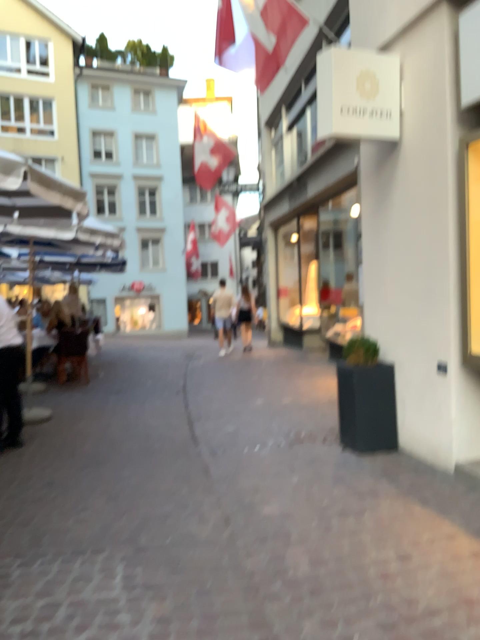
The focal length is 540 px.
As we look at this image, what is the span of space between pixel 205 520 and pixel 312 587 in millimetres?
906

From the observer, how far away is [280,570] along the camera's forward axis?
2592 millimetres

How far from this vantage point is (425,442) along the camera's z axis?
394 cm

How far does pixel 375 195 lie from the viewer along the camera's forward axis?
452 centimetres

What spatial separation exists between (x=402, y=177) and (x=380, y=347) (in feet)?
4.77

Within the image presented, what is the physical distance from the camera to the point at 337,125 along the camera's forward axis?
151 inches

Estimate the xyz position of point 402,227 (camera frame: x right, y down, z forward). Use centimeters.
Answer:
(125, -65, 411)

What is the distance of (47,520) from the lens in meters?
3.19

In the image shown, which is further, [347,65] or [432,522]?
[347,65]

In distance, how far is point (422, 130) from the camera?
3746 mm

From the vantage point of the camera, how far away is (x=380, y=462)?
3986 mm

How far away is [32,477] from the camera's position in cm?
391

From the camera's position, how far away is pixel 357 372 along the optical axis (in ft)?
14.1

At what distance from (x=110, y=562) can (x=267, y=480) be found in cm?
137

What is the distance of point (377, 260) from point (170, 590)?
3080 mm

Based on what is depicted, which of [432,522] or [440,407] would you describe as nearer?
[432,522]

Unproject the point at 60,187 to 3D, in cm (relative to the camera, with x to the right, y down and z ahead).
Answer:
(-101, -71, 303)

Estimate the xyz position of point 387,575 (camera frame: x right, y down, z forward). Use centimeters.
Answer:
(68, 120, 247)

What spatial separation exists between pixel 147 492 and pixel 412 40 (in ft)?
12.1

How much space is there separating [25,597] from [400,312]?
315cm
